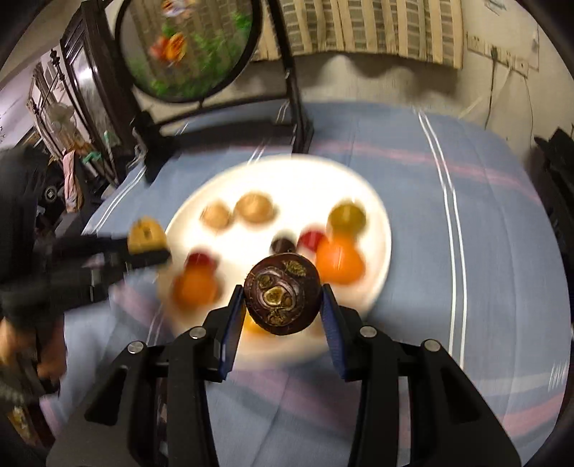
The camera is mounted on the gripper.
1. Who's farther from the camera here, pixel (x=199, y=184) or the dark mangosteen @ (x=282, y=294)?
pixel (x=199, y=184)
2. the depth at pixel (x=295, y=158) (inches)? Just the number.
11.4
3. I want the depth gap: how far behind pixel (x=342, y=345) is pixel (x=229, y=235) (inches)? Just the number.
7.6
